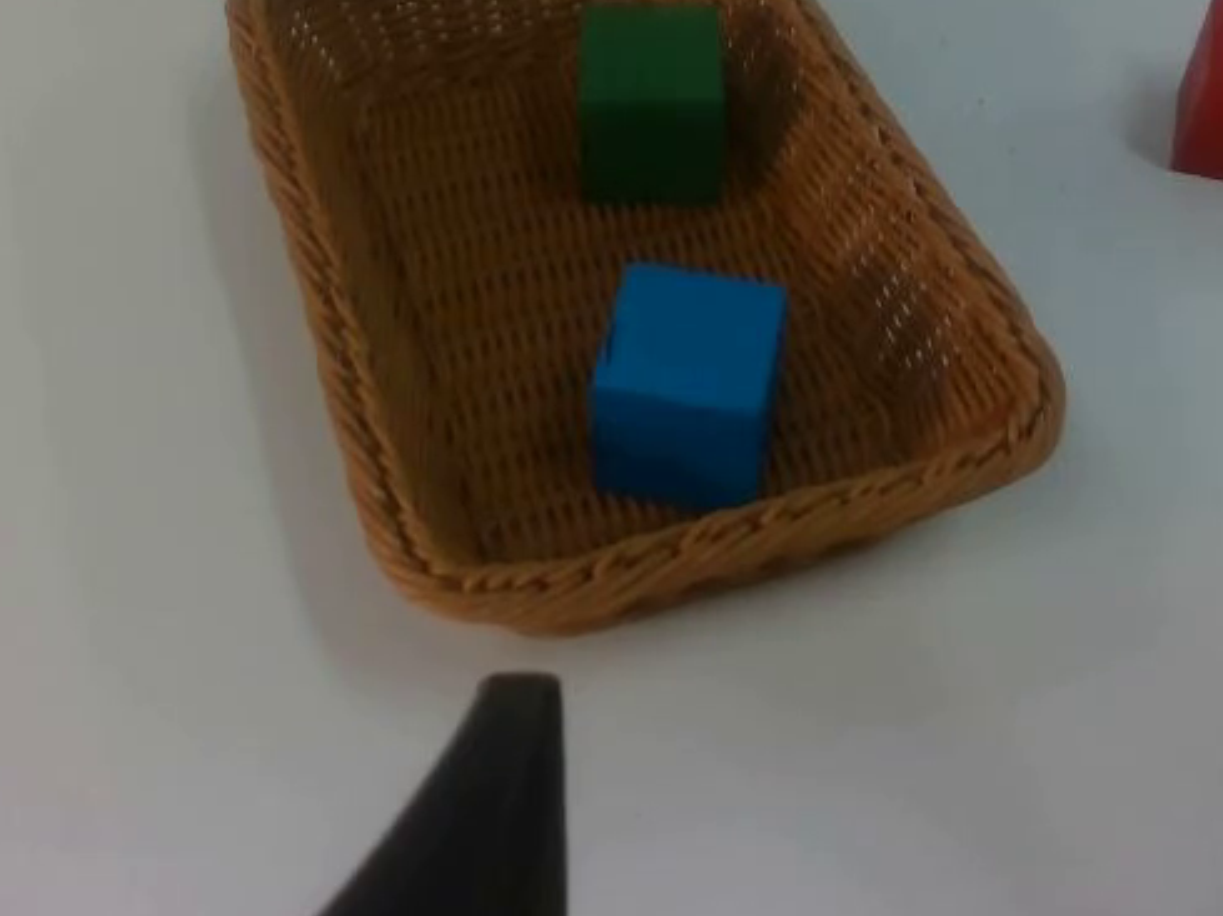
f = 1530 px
**Could you tell me how long the green cube near x=650, y=58 is in the real world?**
about 0.067 m

**If I drew a straight line from the basket near x=405, y=41 to the green cube near x=650, y=58, how long would it be?**
about 0.108 m

**Could you tell me whether the green cube near x=650, y=58 would fit into a gap 0.07 m wide? Write 1 for yes and 0 for no.**
1

**Width of the blue cube near x=682, y=383 please.**
about 0.049 m

